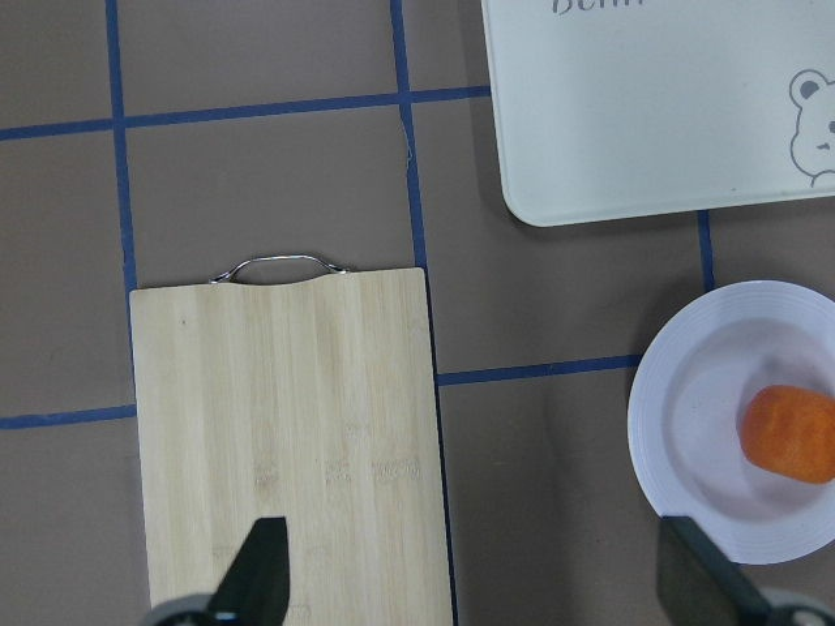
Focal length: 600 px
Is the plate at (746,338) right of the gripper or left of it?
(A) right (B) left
(A)
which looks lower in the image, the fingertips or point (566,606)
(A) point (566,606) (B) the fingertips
(A)
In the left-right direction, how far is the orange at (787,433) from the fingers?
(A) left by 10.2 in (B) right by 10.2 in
(B)
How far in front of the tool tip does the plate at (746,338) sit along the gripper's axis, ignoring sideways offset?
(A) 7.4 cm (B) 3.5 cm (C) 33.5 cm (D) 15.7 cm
(C)
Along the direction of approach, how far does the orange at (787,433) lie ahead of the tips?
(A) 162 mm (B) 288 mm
(B)
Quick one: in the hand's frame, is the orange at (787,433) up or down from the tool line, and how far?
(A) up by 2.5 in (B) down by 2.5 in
(B)
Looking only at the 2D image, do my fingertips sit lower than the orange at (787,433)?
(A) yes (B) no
(A)
